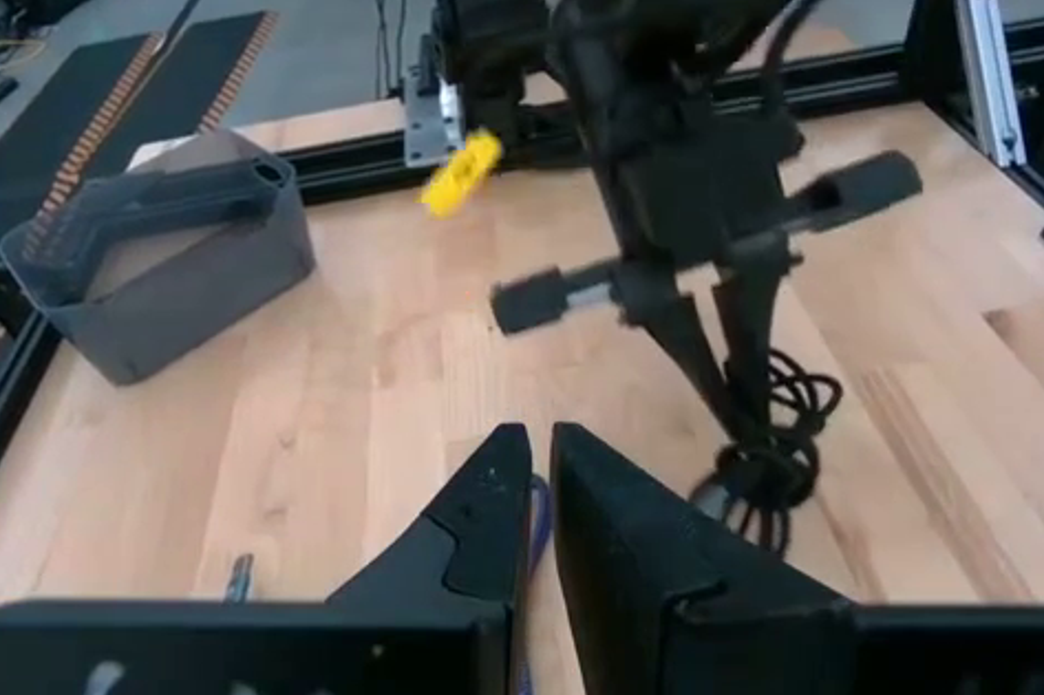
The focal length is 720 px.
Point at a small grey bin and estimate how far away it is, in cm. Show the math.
Position in the image: (173, 283)
Edges: (52, 321), (291, 170)
Apparent size = √((291 - 52)² + (321 - 170)²) = 283 px
Real size ≈ 19.4 cm
Distance from the camera = focal length · real size / apparent size = 720 · 19.4 / 283 = 49.4 cm
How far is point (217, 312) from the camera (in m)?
0.518
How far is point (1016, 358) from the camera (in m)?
0.399
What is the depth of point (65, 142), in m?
2.783
